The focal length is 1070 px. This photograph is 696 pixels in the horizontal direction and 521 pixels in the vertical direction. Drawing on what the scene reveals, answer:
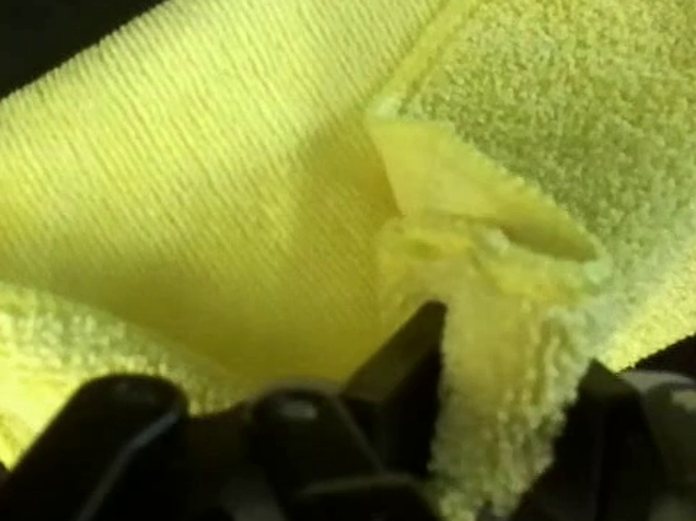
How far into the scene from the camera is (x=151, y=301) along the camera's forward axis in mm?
207

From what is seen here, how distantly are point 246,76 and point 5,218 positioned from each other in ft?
0.179

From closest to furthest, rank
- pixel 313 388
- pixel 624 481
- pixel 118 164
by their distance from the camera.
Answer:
pixel 313 388
pixel 624 481
pixel 118 164

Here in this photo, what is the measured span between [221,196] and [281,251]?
16mm

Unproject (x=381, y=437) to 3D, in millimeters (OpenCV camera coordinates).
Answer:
(4, 24, 144)

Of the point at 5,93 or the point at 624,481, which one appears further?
the point at 5,93

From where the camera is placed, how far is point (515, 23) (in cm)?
20.9

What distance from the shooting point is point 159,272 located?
20.7 cm

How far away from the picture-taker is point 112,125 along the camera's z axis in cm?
20.4

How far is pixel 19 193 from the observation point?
0.202 meters

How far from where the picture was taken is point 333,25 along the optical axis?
0.210 m

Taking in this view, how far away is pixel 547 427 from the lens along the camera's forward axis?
0.160 m

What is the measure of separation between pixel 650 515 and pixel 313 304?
8.9 cm

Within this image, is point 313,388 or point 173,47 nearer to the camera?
point 313,388

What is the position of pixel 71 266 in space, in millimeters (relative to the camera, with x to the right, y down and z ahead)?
(-54, 1, 203)

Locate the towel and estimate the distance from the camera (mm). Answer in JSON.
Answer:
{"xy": [209, 174], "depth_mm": 206}

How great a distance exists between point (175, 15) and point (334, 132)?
1.54 inches

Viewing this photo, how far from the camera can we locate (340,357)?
0.711ft
